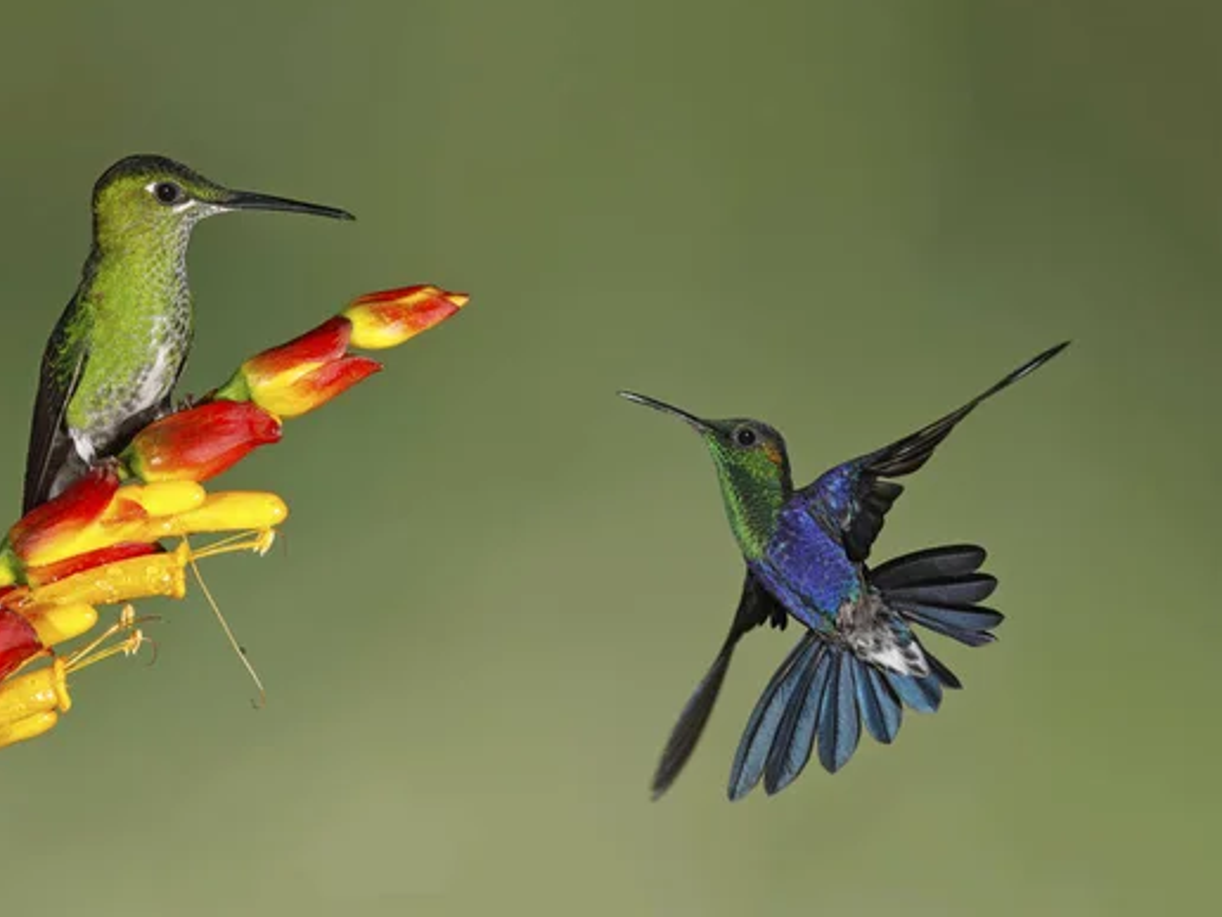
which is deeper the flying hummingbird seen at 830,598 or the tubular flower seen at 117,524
The flying hummingbird, I'd say.
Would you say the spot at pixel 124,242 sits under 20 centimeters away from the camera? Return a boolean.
false
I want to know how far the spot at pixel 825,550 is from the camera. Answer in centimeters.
Its depth is about 57.4 centimeters.
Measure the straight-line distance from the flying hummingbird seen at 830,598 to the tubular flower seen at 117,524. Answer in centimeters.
Roughly 18.1 centimeters in a straight line.
